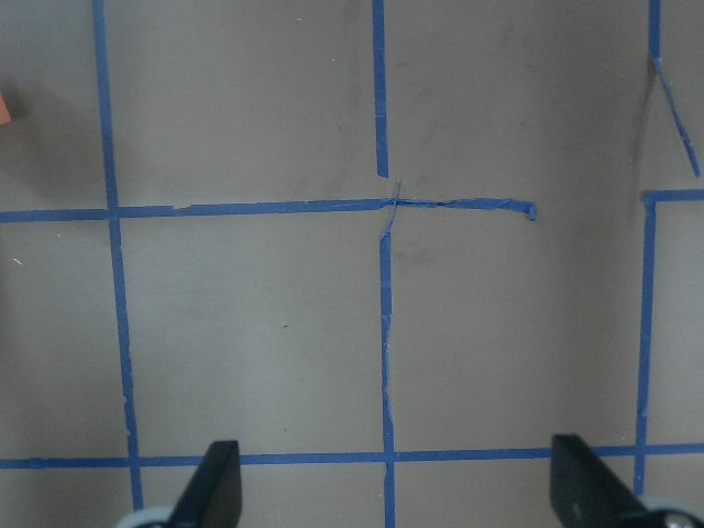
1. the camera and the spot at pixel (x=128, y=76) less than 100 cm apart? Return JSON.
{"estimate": true}
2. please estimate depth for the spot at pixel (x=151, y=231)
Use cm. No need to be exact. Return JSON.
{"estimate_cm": 46}
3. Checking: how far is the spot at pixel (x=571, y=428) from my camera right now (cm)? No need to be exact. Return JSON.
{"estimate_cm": 48}
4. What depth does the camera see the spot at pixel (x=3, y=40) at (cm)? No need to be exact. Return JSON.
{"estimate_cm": 44}
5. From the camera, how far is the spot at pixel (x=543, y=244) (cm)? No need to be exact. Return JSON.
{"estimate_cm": 46}
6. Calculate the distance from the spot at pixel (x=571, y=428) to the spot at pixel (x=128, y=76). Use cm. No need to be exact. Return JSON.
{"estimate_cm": 52}
